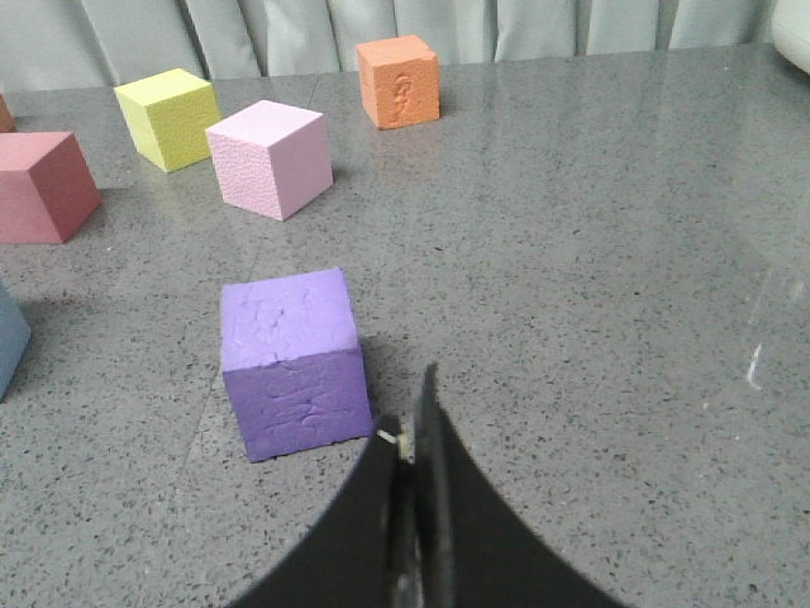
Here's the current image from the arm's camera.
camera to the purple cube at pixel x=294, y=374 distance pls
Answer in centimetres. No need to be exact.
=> 26cm
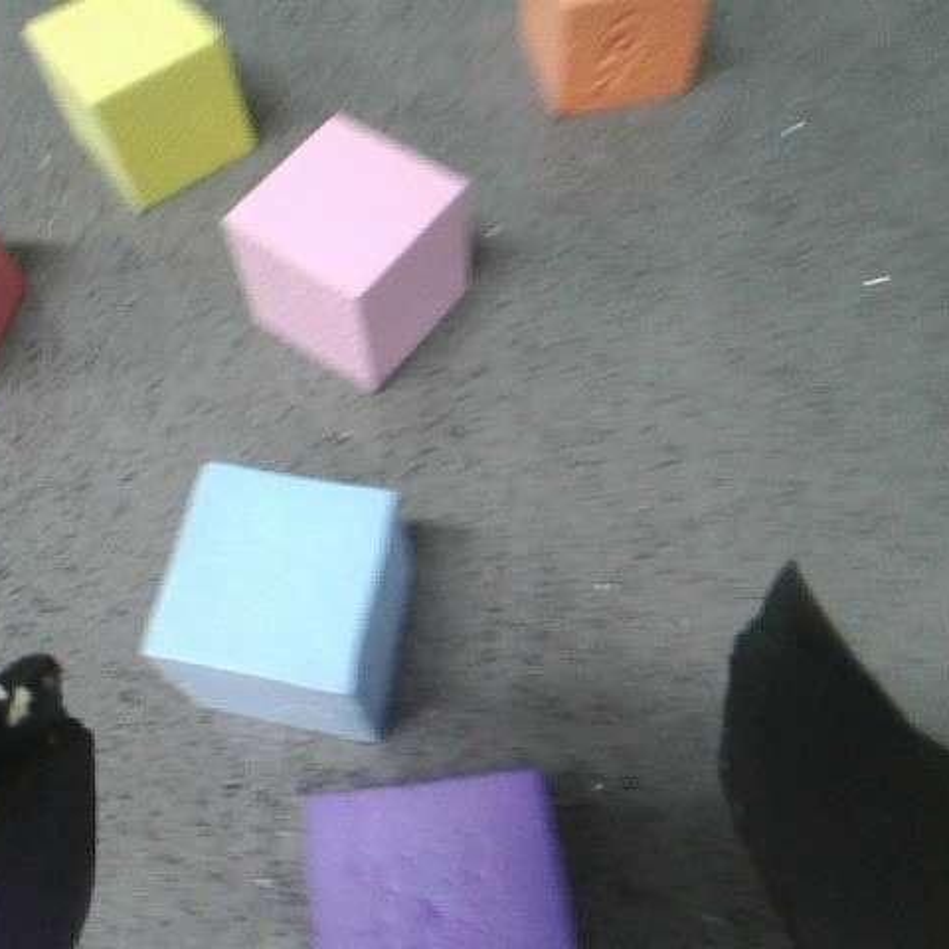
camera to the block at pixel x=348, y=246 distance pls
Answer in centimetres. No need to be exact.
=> 32cm
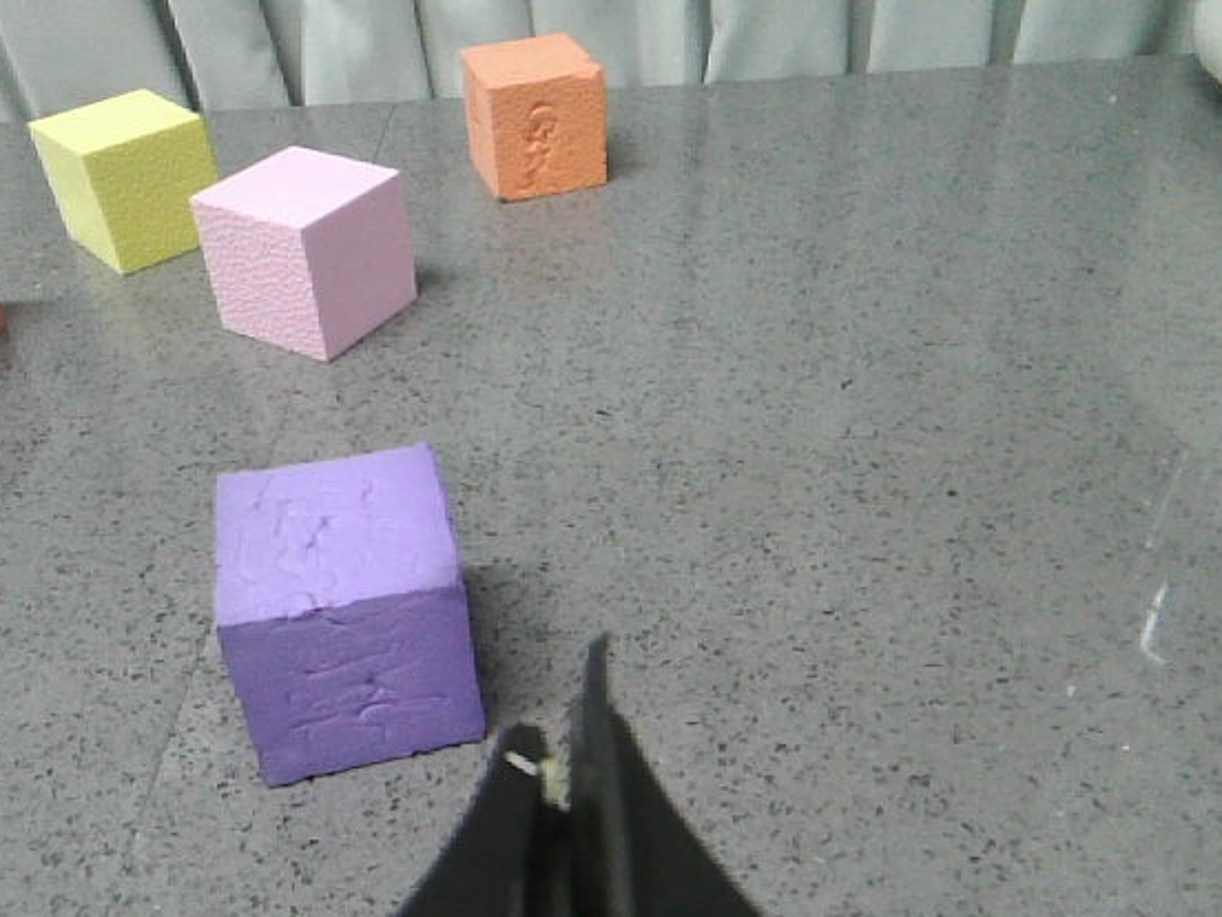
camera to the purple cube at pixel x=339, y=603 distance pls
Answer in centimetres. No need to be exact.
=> 26cm
